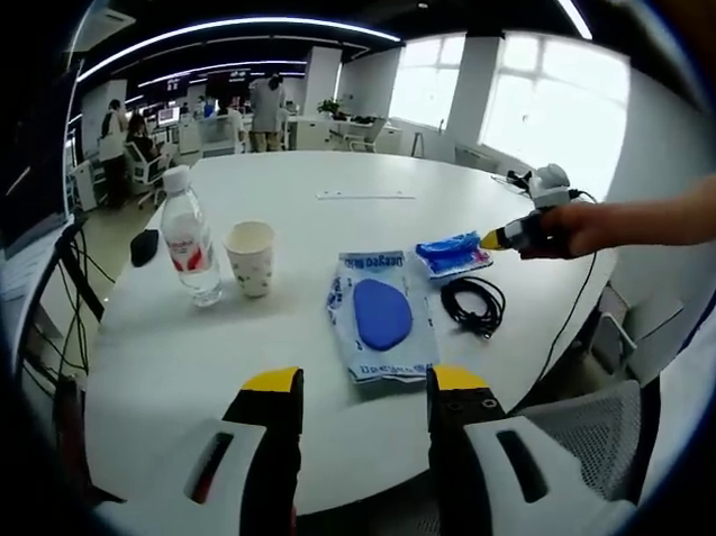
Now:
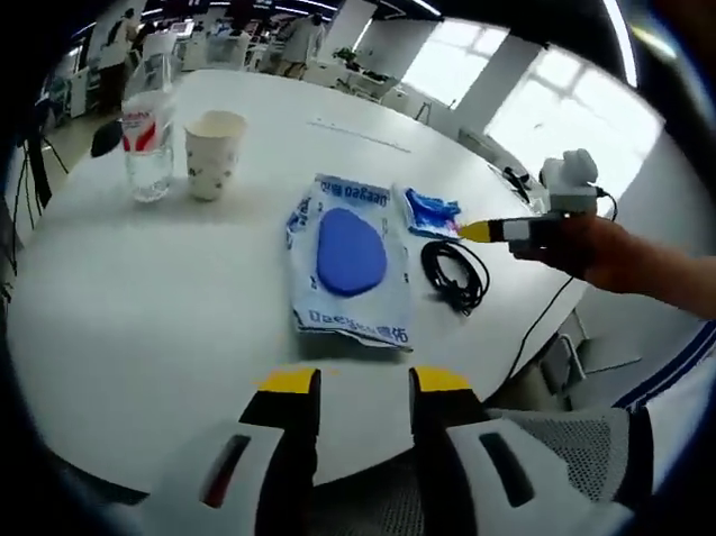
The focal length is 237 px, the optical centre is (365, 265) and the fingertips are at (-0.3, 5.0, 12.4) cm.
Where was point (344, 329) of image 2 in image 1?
[388, 374]
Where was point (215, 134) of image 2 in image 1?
[253, 249]
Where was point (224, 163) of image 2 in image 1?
[265, 267]
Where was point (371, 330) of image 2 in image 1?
[409, 370]
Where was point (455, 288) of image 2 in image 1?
[474, 318]
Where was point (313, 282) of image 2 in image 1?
[358, 345]
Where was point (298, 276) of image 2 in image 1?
[346, 343]
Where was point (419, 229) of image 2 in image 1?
[436, 275]
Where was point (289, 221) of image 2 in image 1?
[328, 301]
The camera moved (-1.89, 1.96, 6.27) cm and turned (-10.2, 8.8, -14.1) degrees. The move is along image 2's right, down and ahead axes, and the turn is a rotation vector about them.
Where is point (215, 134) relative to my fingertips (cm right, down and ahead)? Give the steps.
In image 1: (253, 249)
Lens distortion: too large to triangulate
Estimated depth ≈ 18.0 cm
Right of the camera ≈ -15.5 cm
Down from the camera ≈ -13.5 cm
From the fingertips = (right, down, depth) − fingertips = (-15.5, -13.5, 18.0) − (-0.3, 5.0, 12.4) = (-15.2, -18.5, 5.6) cm
Is that point where the fingertips would close? no
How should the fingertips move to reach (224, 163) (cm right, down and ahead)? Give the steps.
In image 1: (265, 267)
Lens distortion: too large to triangulate
Estimated depth ≈ 17.9 cm
Right of the camera ≈ -13.3 cm
Down from the camera ≈ -9.6 cm
From the fingertips = (right, down, depth) − fingertips = (-13.3, -9.6, 17.9) − (-0.3, 5.0, 12.4) = (-13.0, -14.6, 5.5) cm
Is that point where the fingertips would close? no
